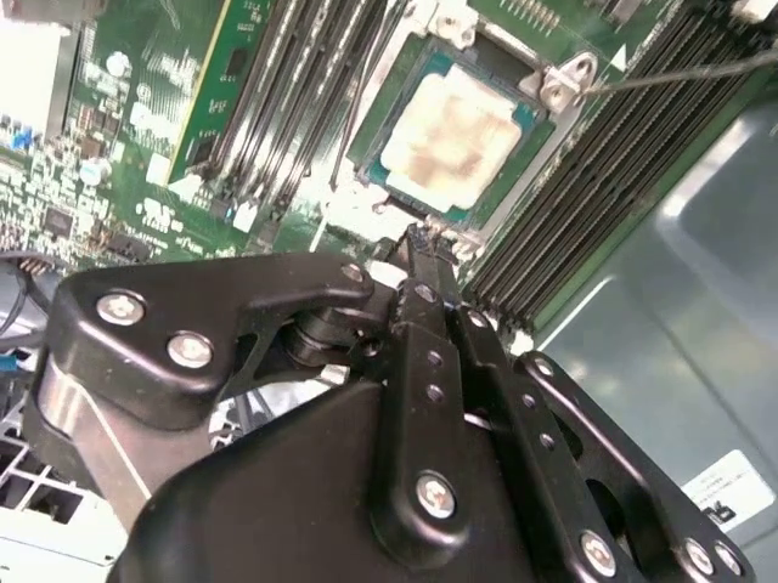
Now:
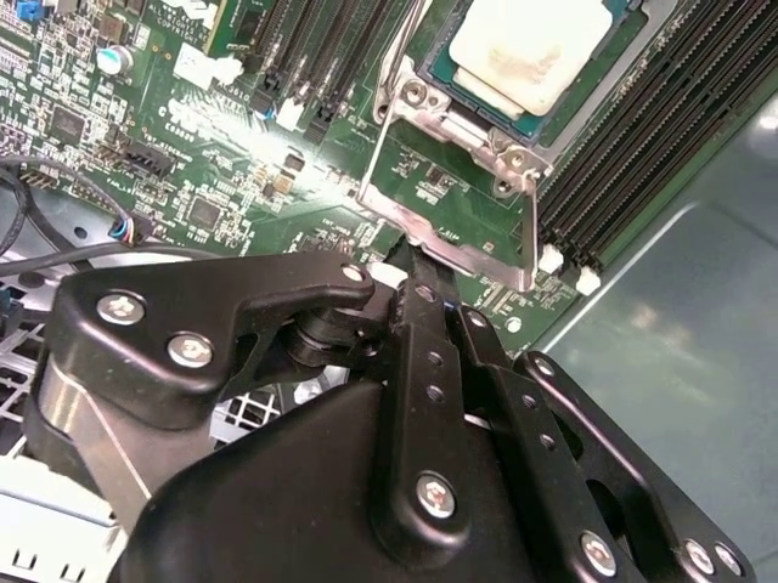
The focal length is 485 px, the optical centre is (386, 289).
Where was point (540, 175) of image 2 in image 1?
[472, 255]
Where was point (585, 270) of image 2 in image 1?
[519, 333]
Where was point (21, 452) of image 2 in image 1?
[28, 506]
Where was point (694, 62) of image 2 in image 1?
[601, 159]
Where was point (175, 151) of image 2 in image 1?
[152, 239]
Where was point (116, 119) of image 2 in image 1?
[99, 215]
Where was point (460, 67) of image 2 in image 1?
[391, 172]
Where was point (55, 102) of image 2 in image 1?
[47, 203]
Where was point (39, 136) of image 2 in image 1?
[35, 230]
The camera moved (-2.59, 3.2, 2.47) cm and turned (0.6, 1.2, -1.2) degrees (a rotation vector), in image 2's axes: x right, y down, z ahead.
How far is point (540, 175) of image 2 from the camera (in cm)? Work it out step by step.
In image 1: (472, 255)
Lens distortion: small
Corrected for the turn = (472, 255) rotated by (-0.6, -1.2, 1.2) degrees = (462, 262)
Shift in y = 262 - 175 = 87 px
Pixels from centre = 262 - 289 = -27 px
Depth = (focal length · move down - pixels from centre · move ahead) / shift = (485 · 3.2 - (-27) · 2.47) / 87 = (1552 - (-66.69)) / 87 = 1618.69 / 87 = 18.6 cm
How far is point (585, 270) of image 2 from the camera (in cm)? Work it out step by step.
In image 1: (519, 333)
Lens distortion: small
Corrected for the turn = (519, 333) rotated by (-0.6, -1.2, 1.2) degrees = (507, 341)
Shift in x = 507 - 585 = -78 px
Pixels from centre = 507 - 386 = 121 px
Depth = (focal length · move right - pixels from centre · move ahead) / shift = (485 · (-2.59) - 121 · 2.47) / (-78) = (-1256.15 - 298.87) / (-78) = -1555.02 / (-78) = 19.9 cm
